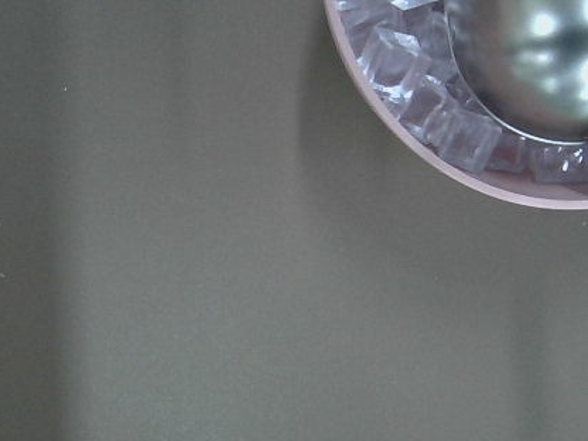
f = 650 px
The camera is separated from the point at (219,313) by 33.6 centimeters.
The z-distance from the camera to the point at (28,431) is 33.1 centimeters.
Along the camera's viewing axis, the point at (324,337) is 34.4 centimeters out.
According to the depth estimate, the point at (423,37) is 27.3 centimeters from the camera.
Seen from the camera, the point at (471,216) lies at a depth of 34.6 centimeters.
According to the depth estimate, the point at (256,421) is 34.4 centimeters from the camera.
